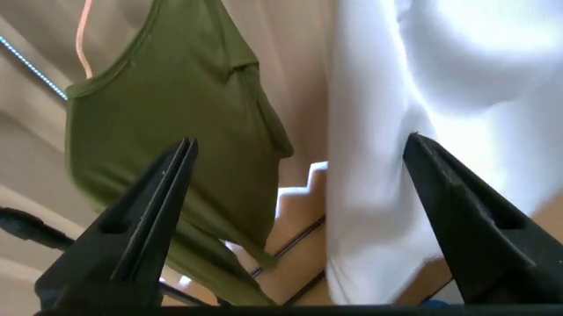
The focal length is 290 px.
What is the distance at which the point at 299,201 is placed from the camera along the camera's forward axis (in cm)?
121.0

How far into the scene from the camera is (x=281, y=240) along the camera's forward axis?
1.142 metres
